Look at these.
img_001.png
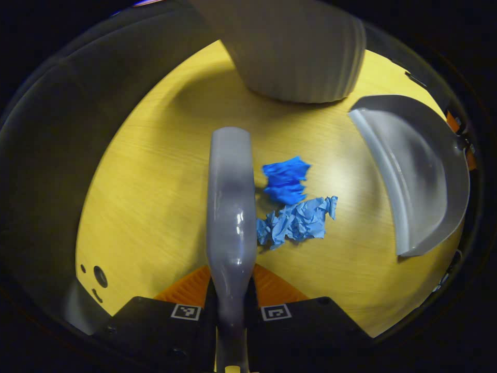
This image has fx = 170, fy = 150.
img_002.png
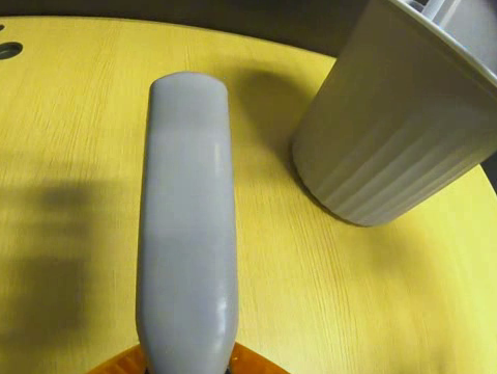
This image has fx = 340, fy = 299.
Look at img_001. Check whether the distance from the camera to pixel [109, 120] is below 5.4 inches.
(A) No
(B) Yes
(A) No

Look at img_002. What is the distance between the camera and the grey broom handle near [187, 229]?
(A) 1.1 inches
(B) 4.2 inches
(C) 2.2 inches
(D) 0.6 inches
(B) 4.2 inches

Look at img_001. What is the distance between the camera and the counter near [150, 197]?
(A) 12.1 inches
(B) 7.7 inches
(B) 7.7 inches

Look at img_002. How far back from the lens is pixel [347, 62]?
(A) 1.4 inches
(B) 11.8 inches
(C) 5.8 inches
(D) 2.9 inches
(B) 11.8 inches

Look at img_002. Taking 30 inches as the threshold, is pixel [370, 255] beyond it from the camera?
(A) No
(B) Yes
(A) No

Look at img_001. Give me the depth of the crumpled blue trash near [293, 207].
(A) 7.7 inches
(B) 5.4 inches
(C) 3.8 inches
(B) 5.4 inches

